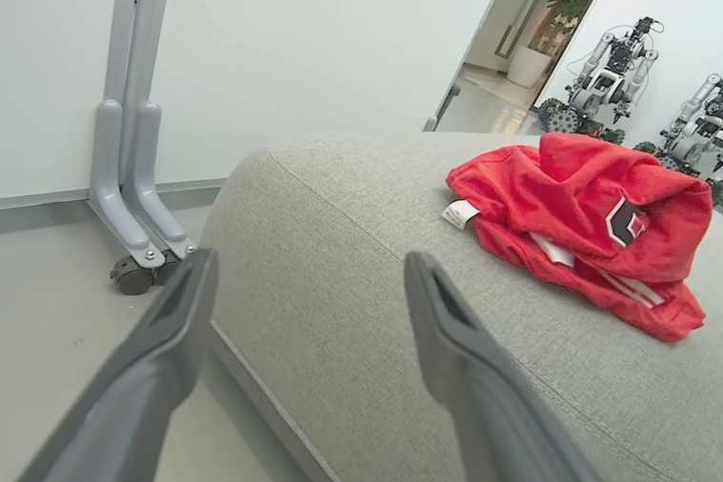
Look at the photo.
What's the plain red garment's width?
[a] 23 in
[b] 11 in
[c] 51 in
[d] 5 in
[d] 5 in
